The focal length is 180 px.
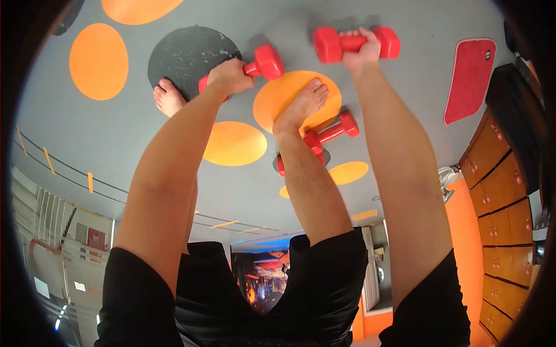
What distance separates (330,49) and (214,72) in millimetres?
255

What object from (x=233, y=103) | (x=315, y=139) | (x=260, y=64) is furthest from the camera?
(x=315, y=139)

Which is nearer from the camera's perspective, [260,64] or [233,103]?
[260,64]

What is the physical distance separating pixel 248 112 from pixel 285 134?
0.153 meters

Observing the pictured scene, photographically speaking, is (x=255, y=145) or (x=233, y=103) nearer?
(x=233, y=103)

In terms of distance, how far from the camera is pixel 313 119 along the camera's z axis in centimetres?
65.4

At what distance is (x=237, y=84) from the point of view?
1.089ft

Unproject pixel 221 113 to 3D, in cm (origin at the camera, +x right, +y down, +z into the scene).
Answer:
(-20.8, -21.5, 55.7)

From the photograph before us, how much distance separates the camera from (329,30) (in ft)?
0.865

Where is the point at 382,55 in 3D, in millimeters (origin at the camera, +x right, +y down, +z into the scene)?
(238, -283, 297)

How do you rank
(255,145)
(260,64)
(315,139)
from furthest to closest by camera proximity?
(255,145)
(315,139)
(260,64)

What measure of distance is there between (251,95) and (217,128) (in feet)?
0.844

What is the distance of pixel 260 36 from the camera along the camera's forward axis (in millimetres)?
333

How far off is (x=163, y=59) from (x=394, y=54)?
57.9 centimetres

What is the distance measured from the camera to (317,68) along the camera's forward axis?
42.3 centimetres

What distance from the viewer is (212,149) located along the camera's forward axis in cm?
70.4

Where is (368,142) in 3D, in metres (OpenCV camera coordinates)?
(0.127, -0.049, 0.236)

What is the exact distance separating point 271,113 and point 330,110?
223mm

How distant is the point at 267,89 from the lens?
1.563 ft

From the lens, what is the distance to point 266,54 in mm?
309

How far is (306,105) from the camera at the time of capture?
0.507 metres

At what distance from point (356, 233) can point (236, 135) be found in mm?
593
